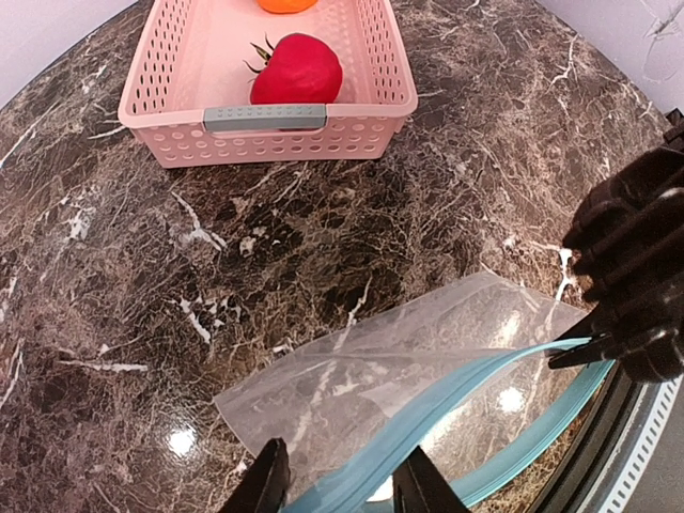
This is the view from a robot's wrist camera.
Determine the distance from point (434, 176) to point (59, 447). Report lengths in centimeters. Close to 40.0 cm.
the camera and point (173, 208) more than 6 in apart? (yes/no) yes
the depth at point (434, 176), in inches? It's 12.3 in away.
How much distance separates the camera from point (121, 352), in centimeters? That's 24.5 cm.
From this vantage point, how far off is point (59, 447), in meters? It's 0.214 m away.
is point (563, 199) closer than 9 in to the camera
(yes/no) no
